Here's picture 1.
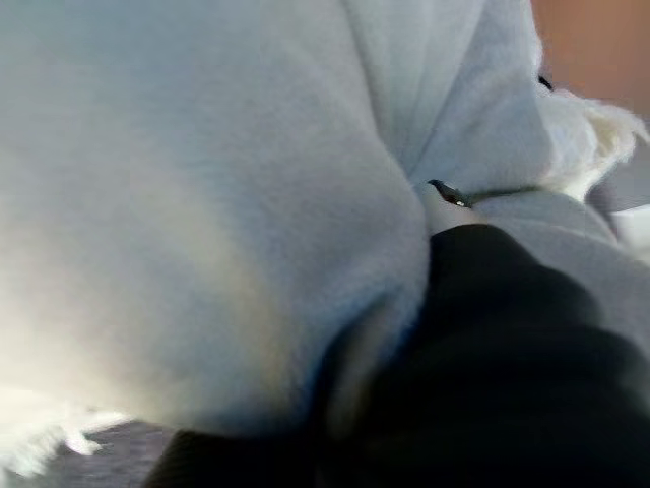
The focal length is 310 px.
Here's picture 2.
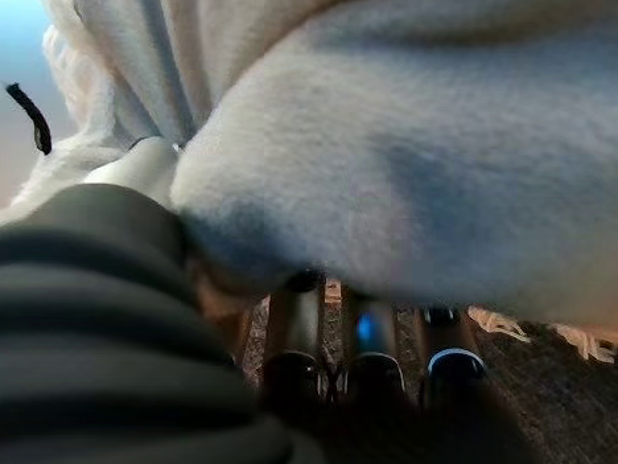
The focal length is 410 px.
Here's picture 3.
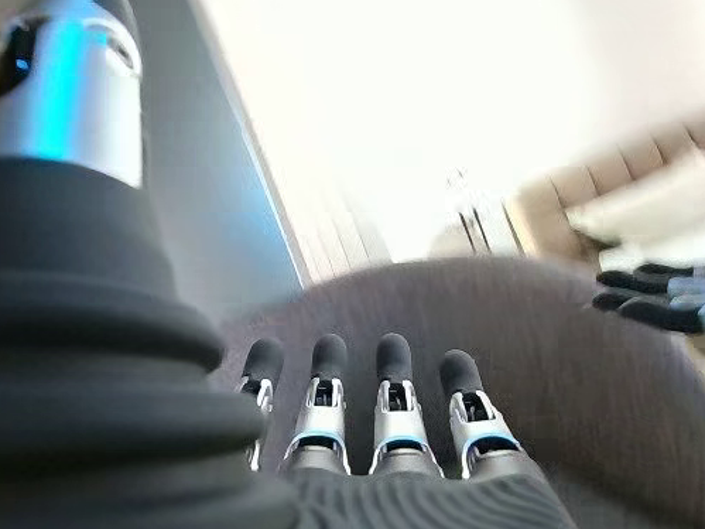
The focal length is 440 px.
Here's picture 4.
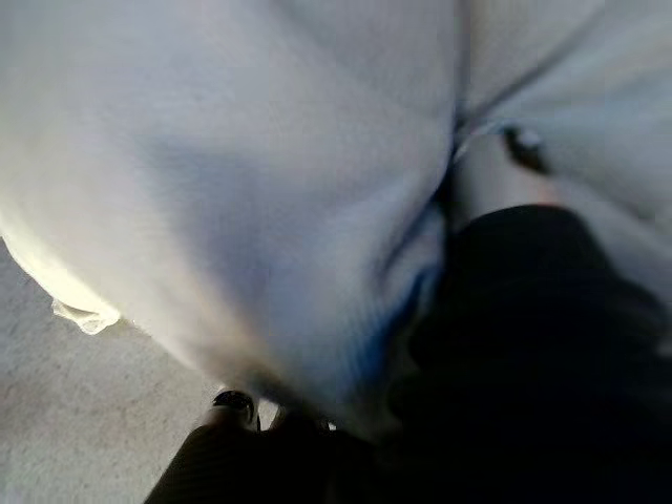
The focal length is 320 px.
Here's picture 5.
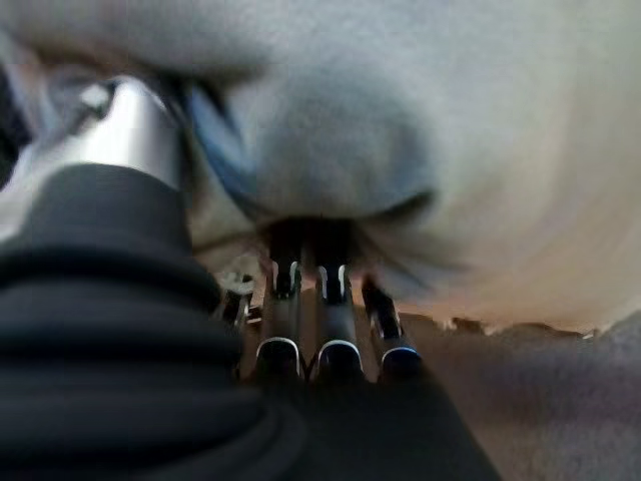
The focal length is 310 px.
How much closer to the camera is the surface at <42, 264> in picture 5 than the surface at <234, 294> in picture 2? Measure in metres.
0.036 m.
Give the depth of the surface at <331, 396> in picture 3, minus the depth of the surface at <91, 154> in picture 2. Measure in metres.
0.038 m.
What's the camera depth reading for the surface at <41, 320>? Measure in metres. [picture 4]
0.266 m.
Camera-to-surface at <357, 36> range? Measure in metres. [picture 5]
0.065 m.
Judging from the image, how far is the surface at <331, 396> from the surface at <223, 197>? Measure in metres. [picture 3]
0.869 m.
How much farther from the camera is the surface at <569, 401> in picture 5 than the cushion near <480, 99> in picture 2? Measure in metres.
0.196 m.
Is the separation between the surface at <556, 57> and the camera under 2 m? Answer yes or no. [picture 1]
Yes.
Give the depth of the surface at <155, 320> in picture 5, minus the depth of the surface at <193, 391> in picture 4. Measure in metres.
-0.260 m.
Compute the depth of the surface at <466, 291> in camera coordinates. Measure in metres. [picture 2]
0.072 m.
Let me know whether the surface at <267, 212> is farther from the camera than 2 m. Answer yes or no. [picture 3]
No.
